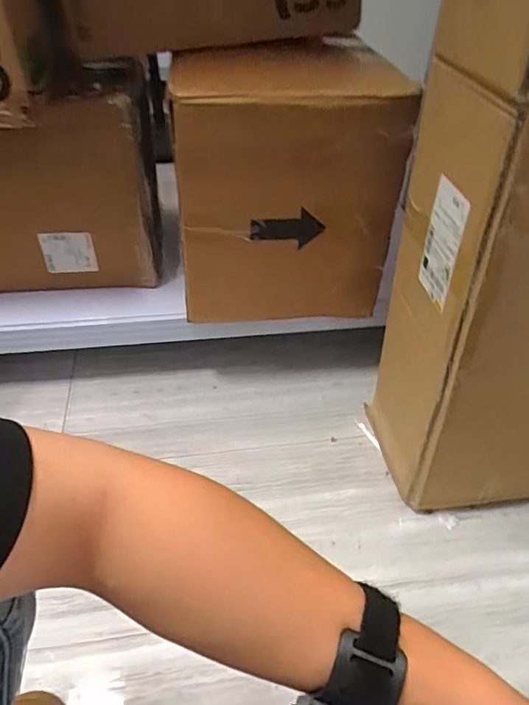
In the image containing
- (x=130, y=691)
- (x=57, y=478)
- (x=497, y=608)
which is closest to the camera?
(x=57, y=478)

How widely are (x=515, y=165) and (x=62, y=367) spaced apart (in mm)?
815

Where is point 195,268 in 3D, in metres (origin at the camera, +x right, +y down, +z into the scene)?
(-0.101, -0.123, 0.739)

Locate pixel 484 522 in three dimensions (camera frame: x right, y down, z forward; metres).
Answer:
(0.313, 0.242, 0.719)

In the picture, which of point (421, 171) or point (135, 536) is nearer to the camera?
point (135, 536)

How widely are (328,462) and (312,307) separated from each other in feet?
0.807

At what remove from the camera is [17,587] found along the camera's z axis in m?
0.230

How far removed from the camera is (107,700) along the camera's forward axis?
1.817 ft

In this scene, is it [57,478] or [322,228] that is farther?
[322,228]

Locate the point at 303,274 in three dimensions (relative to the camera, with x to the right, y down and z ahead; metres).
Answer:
(0.060, -0.119, 0.765)

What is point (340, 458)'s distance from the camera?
2.609 feet

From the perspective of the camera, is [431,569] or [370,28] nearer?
[431,569]

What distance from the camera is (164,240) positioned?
0.866 metres

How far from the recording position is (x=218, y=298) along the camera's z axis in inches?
30.87

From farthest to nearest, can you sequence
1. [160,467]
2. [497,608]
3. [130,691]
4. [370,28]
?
[370,28], [497,608], [130,691], [160,467]

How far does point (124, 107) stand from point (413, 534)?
70.9cm

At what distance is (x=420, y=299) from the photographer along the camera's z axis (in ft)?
2.250

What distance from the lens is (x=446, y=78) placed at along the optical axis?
0.548 meters

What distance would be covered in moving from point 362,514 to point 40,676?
1.449 ft

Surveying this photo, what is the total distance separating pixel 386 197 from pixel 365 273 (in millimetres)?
120

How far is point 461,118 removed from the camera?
1.961ft

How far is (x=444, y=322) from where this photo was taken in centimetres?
55.3

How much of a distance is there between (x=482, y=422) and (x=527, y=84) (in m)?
0.427
